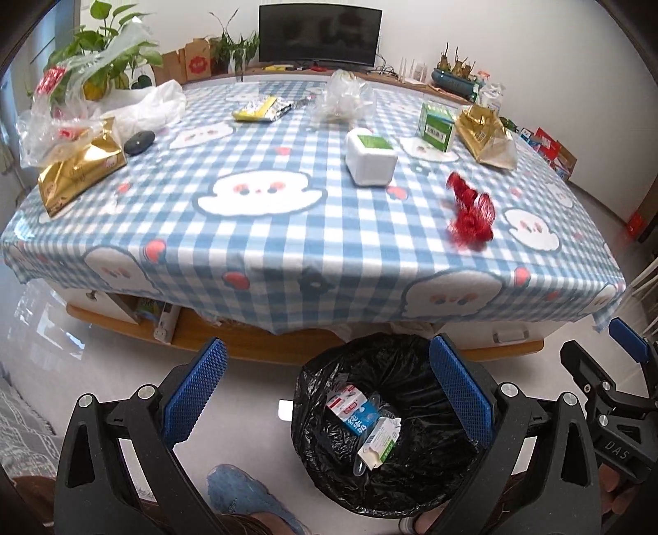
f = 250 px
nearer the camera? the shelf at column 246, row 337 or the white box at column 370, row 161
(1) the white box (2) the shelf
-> (1)
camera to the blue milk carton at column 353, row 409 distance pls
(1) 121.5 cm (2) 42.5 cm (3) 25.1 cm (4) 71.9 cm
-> (2)
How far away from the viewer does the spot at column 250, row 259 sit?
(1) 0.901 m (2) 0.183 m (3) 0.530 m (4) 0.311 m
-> (2)
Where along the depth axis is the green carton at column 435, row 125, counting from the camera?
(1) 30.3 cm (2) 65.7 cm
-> (1)
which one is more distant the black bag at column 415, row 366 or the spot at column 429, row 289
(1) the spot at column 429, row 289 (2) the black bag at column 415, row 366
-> (2)
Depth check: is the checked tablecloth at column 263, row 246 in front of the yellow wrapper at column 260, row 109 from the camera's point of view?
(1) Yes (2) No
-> (1)
